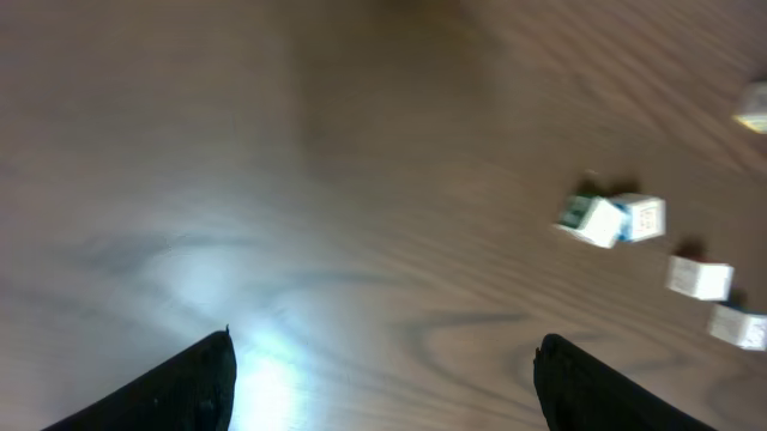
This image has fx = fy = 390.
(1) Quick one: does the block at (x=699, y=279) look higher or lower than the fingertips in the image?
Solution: higher
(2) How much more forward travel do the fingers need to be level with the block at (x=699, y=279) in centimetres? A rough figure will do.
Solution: 20
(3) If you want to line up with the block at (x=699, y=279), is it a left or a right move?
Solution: right
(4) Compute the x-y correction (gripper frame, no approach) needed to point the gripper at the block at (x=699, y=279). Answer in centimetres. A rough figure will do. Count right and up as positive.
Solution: (26, -12)
